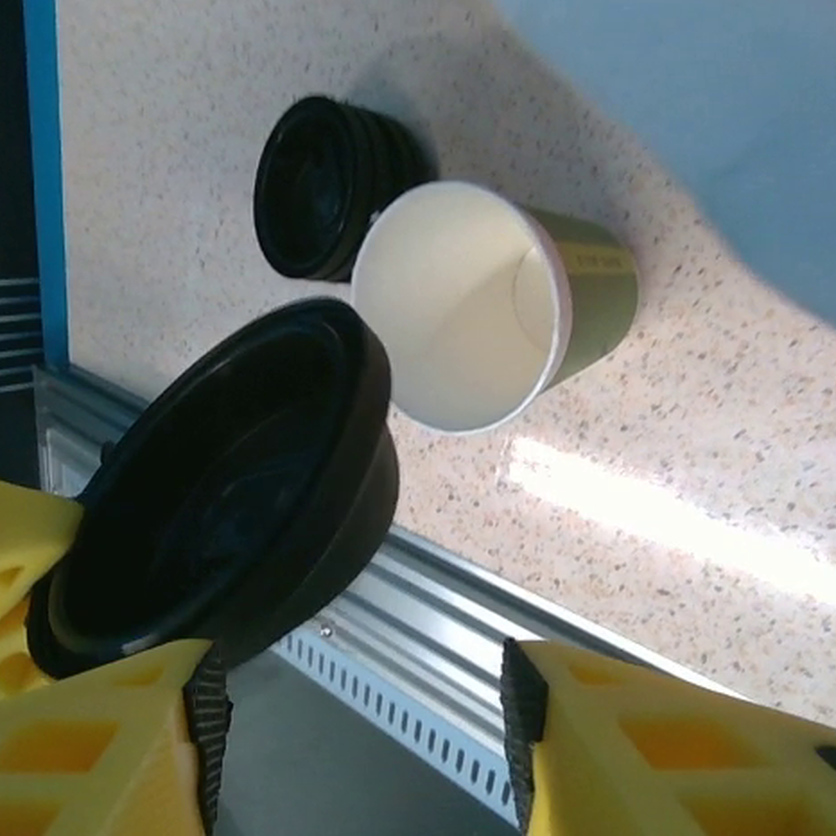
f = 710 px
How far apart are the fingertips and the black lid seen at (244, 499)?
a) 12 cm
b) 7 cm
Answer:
b
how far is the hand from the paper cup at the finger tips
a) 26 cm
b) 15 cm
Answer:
a
